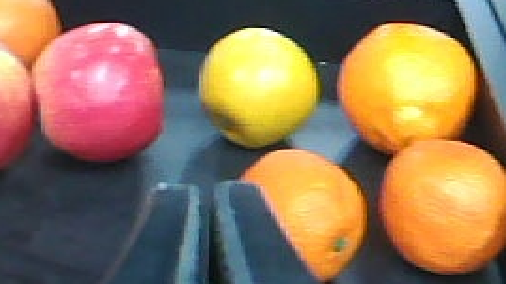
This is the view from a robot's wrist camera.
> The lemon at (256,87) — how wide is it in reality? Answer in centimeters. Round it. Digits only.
8
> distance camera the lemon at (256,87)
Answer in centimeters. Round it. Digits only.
63
